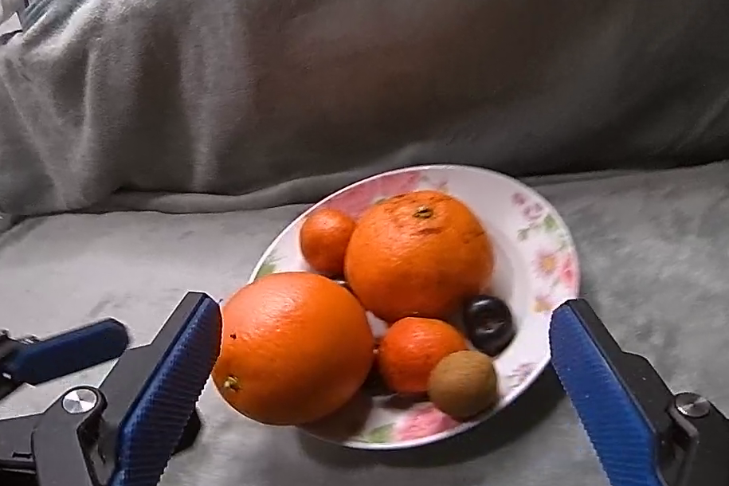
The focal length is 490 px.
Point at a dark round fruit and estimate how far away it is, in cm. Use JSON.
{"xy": [487, 317], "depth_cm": 21.4}
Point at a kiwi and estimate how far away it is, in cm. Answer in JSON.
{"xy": [464, 378], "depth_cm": 17.0}
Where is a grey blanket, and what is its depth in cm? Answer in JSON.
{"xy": [668, 12], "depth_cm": 23.3}
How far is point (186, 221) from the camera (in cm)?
39.0
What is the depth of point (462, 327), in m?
0.22
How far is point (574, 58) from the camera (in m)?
0.27
